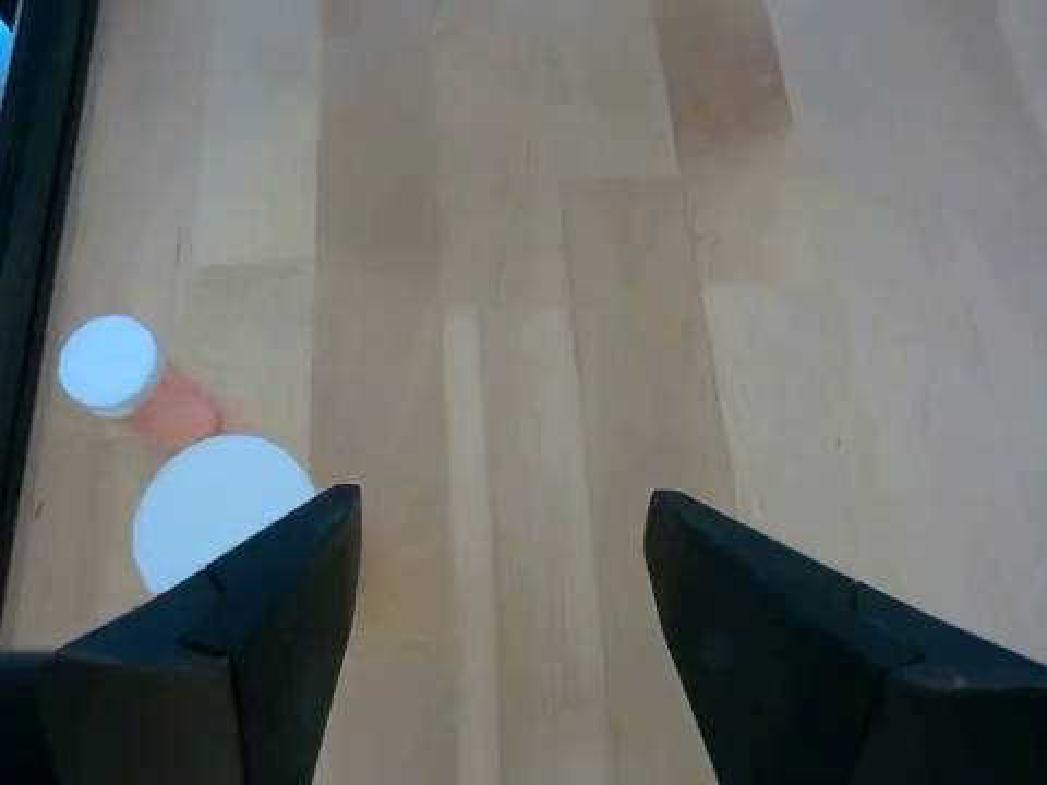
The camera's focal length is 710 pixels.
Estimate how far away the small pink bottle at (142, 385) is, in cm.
18.4
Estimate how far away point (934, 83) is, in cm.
28.0
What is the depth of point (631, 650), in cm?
21.7
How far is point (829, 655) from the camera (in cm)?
6.4
